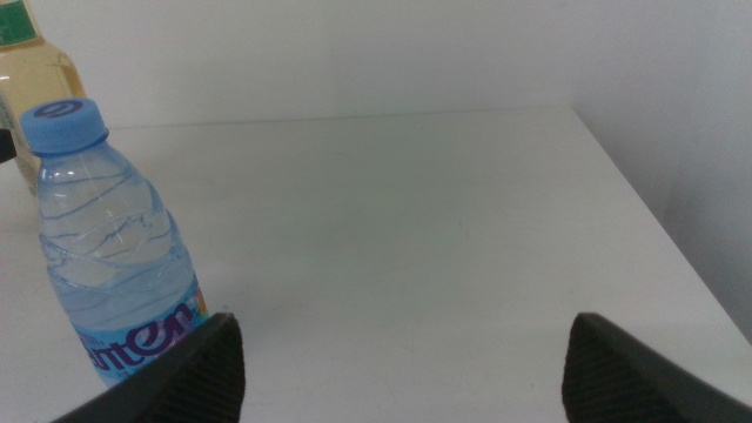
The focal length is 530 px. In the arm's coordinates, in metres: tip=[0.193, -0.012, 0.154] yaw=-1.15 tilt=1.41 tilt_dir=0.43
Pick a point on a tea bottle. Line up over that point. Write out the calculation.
Tea bottle: pixel (35, 71)
Going straight down, the gripper lands: below the picture
Gap right in the picture ≈ -0.262 m
Gap up in the picture ≈ 0.306 m
Picture right, in the arm's axes = (cos(yaw), sin(yaw)) = (cos(-1.15), sin(-1.15)) = (0.408, -0.913)
Picture up, in the arm's axes = (-sin(yaw), cos(yaw)) = (0.913, 0.408)
Move = gap right × picture right + gap up × picture up = -0.262 × (0.408, -0.913) + 0.306 × (0.913, 0.408) = (0.172, 0.364) m
New position = tip + move = (0.193, -0.012) + (0.172, 0.364) = (0.365, 0.352) m
Length of the move = √(0.172² + 0.364²) = 0.403 m
Lined up before moving (within 0.02 m)? 0.403 ≥ 0.02, so no
